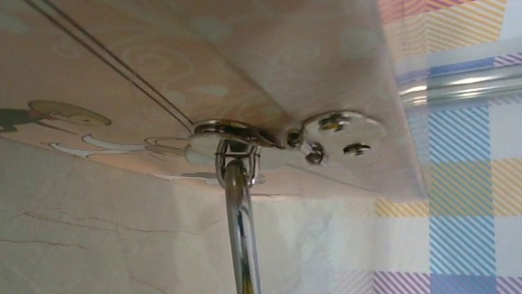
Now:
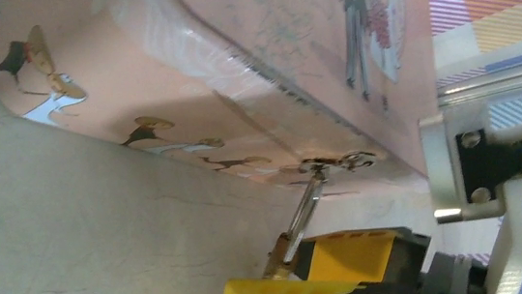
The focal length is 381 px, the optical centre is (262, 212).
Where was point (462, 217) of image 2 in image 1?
moved
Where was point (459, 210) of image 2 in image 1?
moved
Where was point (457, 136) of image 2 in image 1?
moved
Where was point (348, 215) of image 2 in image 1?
[276, 237]
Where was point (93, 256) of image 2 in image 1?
out of view
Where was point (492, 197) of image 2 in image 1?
moved
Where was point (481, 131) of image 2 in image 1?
moved
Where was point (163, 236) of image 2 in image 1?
out of view
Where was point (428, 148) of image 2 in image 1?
moved
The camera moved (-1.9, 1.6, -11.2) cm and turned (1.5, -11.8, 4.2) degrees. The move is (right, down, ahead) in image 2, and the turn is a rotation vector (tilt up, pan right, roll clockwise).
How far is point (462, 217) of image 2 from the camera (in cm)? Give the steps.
In image 1: it moved, so can't triangulate
Depth ≈ 13.0 cm
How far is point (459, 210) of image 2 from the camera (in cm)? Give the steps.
In image 1: it moved, so can't triangulate
Depth ≈ 13.0 cm
